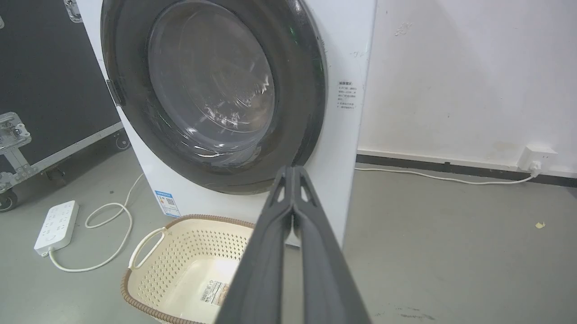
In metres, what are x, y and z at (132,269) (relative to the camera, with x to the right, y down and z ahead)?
(-0.336, 0.238, 0.467)

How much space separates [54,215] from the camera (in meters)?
0.801

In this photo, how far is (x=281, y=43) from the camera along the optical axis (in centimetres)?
33.9

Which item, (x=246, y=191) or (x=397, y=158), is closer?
(x=246, y=191)

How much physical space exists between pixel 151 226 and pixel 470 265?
3.315 feet

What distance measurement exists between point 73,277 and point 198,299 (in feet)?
1.339

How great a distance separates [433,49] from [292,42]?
2.235 ft

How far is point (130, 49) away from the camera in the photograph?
1.473ft

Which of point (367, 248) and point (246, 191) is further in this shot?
point (367, 248)

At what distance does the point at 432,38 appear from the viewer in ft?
2.392

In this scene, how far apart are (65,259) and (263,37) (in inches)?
35.59

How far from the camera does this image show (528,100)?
0.733 m

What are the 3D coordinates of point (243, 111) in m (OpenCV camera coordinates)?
(-0.103, -0.115, 0.514)

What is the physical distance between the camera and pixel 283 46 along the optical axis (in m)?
0.339

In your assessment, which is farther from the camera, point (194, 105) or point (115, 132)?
point (115, 132)

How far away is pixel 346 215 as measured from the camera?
521 mm

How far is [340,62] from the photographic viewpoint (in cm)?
35.4
